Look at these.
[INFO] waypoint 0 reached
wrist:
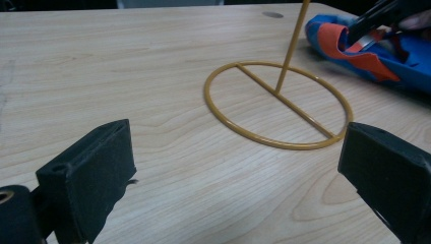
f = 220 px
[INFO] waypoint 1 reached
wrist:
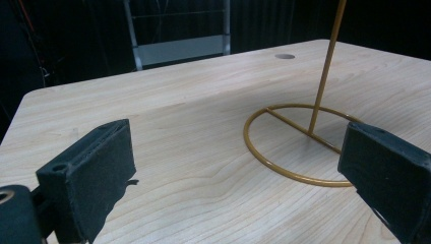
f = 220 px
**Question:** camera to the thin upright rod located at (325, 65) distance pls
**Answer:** That's 22.0 cm.

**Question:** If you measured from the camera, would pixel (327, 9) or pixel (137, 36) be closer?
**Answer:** pixel (327, 9)

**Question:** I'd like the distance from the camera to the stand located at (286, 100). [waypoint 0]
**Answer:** Around 23.8 cm.

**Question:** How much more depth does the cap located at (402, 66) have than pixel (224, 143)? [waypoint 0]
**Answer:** The cap located at (402, 66) is 7.2 cm farther back.

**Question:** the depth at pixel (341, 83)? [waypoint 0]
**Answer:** I'd estimate 28.7 cm.

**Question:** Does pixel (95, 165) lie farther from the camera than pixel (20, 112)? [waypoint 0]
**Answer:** No.

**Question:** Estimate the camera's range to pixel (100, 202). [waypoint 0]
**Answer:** Estimated at 6.9 cm.

